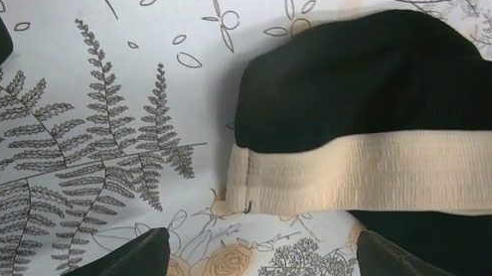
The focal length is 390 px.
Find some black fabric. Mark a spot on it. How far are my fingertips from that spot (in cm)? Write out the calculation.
Where the fingertips would meet: at (261, 239), depth ~ 14.9 cm
Black fabric: at (394, 69), depth ~ 17.0 cm
Forward = object depth - fingertip depth = 17.0 - 14.9 = 2.1 cm
Right of the fingertips ~ 5.8 cm
Down from the fingertips ~ -7.2 cm
Straight-line distance = sqrt(forward**2 + right**2 + down**2) = sqrt(2.1**2 + 5.8**2 + (-7.2)**2) = 9.5 cm
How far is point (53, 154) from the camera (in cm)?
13.2
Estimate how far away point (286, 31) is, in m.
0.153
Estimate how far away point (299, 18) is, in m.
0.153
